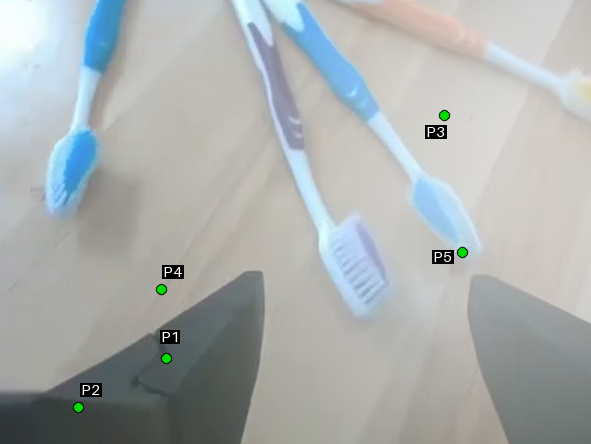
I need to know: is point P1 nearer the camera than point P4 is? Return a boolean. True
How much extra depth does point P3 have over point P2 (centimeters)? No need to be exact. 15
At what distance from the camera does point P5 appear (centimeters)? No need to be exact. 16
